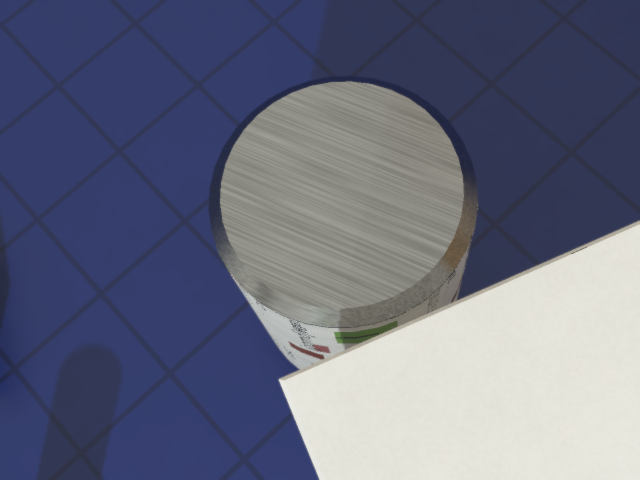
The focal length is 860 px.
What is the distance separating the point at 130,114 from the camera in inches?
14.63

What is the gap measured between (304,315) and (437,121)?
65 mm

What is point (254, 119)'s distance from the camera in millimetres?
242

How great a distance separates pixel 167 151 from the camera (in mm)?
364

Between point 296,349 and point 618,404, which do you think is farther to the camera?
point 296,349

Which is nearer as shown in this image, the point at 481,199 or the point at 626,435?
the point at 626,435

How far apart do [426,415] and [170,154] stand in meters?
0.24

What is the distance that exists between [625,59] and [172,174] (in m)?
0.20

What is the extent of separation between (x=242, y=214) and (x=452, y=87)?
161 mm

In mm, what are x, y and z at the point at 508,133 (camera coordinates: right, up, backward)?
(77, 44, -354)

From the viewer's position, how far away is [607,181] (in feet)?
1.13

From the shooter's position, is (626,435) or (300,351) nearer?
(626,435)

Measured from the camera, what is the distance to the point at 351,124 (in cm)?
23.9

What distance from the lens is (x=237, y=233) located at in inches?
9.13

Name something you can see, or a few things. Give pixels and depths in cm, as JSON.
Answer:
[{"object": "can", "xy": [343, 212], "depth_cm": 23.1}]

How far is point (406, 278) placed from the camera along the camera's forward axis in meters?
0.22

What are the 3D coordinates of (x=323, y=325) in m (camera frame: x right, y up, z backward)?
(0.001, -0.022, -0.226)

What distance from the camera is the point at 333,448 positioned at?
5.75 inches
